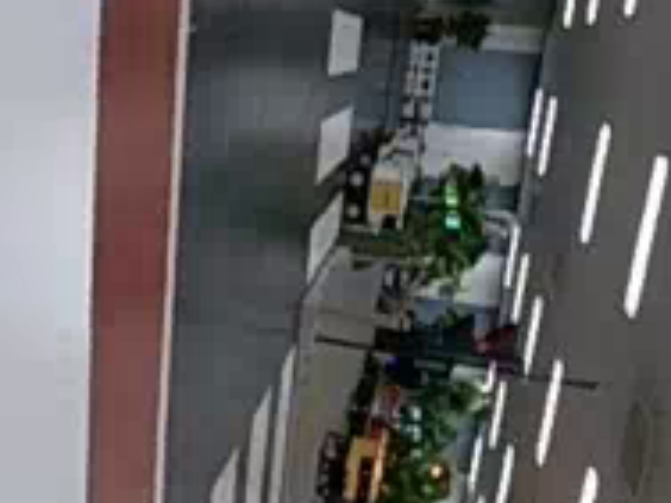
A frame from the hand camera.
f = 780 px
The point at (x=180, y=265) lies at roughly 3.44 m from the camera.
The depth of the point at (x=212, y=1) is 3.36 m.
From the point at (x=330, y=69) to the point at (x=569, y=358) it is 4.27 m.
Out of the point at (x=58, y=362) and the point at (x=569, y=358), the one further from the camera is the point at (x=569, y=358).
Relative to the camera, the point at (x=119, y=222) sits at a depth of 2.66 m.
